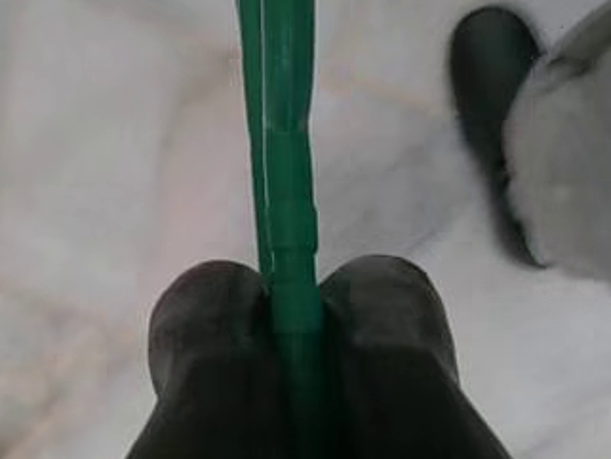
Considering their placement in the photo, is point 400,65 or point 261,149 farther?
point 400,65

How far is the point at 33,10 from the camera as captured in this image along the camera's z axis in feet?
1.952

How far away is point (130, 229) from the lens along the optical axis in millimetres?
622

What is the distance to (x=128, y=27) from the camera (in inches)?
23.26

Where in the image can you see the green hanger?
[276, 99]

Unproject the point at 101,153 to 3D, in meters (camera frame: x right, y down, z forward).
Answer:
(-0.167, -0.061, 0.611)

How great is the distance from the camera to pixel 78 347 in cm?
64.9

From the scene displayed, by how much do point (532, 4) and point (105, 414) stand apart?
478mm

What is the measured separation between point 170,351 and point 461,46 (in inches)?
20.57

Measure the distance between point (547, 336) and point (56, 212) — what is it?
40.9 centimetres

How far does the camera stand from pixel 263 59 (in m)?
0.084

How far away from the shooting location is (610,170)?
22.9cm

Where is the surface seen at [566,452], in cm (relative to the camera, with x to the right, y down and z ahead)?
(20.8, 18.0, 62.0)

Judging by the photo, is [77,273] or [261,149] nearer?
[261,149]

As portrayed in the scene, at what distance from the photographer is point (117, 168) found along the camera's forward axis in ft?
2.009

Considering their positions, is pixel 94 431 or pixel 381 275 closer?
pixel 381 275

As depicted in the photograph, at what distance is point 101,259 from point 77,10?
202 mm

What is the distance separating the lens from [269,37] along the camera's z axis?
3.22 inches
